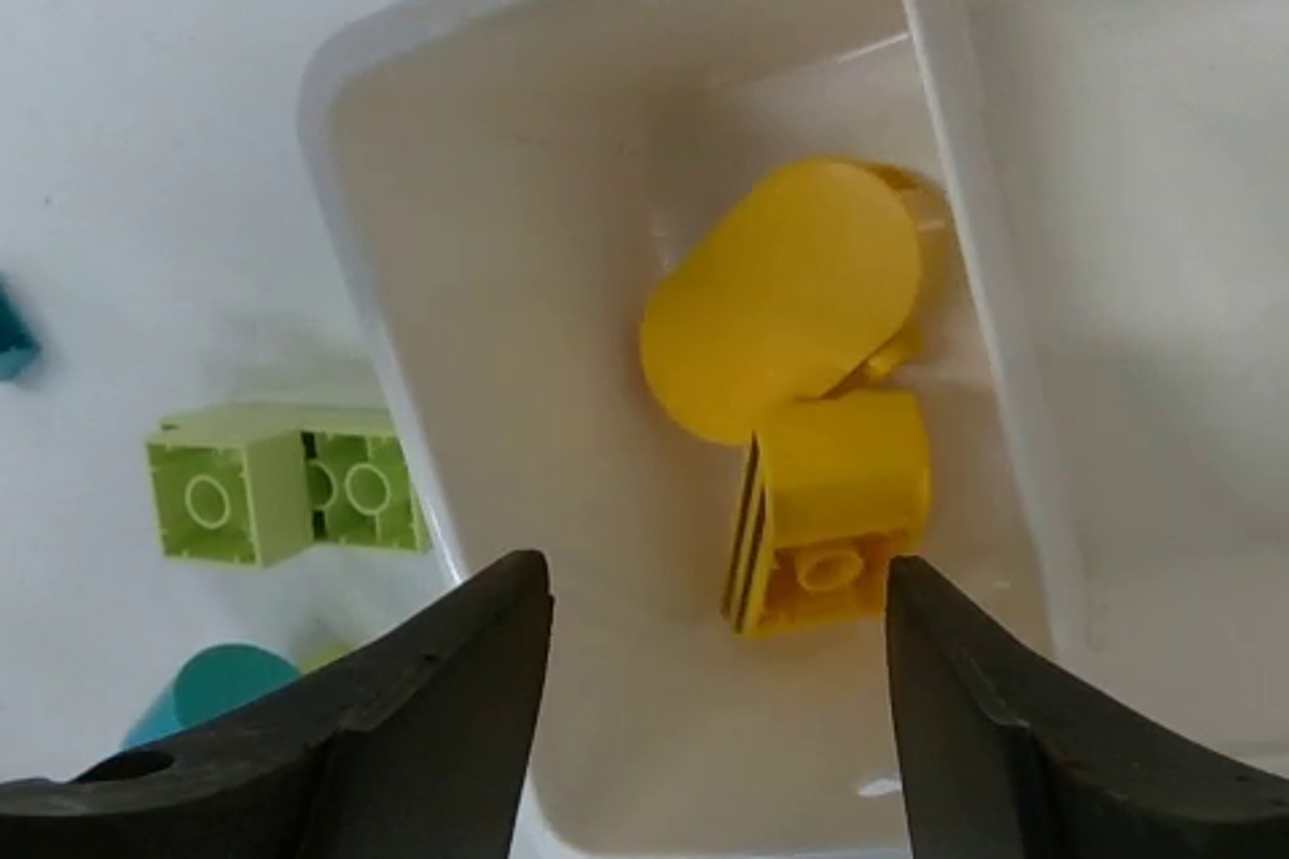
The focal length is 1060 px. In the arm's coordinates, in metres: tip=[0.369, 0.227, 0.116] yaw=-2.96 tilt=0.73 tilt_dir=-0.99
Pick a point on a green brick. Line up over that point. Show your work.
Green brick: at (226, 465)
Going straight down, the gripper lands at: (802, 502)
Gap right in the picture ≈ -0.147 m
Gap up in the picture ≈ -0.009 m, after correcting for the viewing angle (in raw pixels, the point is above the landing spot)
Picture right, in the arm's axes = (cos(yaw), sin(yaw)) = (cos(-2.96), sin(-2.96)) = (-0.984, -0.181)
Picture up, in the arm's axes = (-sin(yaw), cos(yaw)) = (0.181, -0.984)
Move = gap right × picture right + gap up × picture up = -0.147 × (-0.984, -0.181) + (-0.009) × (0.181, -0.984) = (0.143, 0.035) m
Target = tip + move = (0.369, 0.227) + (0.143, 0.035) = (0.512, 0.262) m
Distance to move = √(0.143² + 0.035²) = 0.147 m
Lined up before the move (within 0.02 m)? 0.147 ≥ 0.02, so no
